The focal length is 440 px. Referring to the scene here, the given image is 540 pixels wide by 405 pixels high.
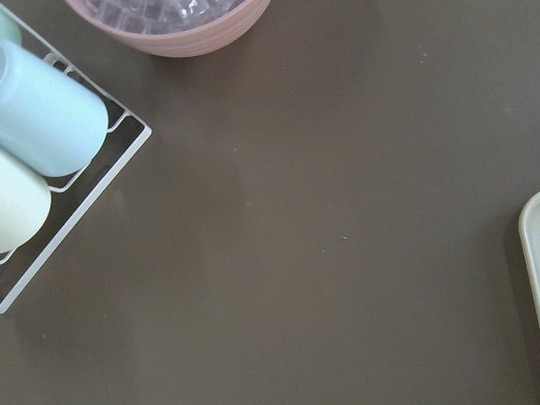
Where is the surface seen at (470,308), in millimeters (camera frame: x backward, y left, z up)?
(-369, -165, -87)

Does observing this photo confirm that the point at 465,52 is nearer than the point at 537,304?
No

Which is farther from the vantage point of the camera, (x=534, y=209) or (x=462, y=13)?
(x=462, y=13)

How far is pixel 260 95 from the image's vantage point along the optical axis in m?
0.42

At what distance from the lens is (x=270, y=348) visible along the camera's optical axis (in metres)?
0.38

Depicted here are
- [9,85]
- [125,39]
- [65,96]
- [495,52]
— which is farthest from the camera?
[495,52]

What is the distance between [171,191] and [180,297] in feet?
0.32

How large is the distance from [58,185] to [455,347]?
14.89 inches

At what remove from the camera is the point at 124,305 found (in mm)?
394

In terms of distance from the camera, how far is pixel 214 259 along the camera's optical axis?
15.49 inches

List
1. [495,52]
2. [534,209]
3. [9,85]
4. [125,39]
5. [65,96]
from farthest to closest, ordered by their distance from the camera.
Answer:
[495,52]
[534,209]
[125,39]
[65,96]
[9,85]

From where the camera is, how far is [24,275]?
1.319 feet

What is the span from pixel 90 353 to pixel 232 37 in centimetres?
30.5

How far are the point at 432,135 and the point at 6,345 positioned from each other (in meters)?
0.43

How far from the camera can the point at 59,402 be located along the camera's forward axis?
38.4 centimetres

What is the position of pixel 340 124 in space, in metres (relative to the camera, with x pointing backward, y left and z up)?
(-0.405, -0.064, 0.071)

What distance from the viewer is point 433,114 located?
1.308 feet

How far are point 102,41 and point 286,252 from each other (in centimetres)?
27.8

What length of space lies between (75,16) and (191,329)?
0.33 m

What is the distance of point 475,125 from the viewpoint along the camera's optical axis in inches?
15.51

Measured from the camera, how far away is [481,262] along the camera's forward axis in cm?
37.4

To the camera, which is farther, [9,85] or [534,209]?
[534,209]

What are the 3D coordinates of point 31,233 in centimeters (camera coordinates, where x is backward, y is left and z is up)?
(-32.0, 17.5, -2.3)
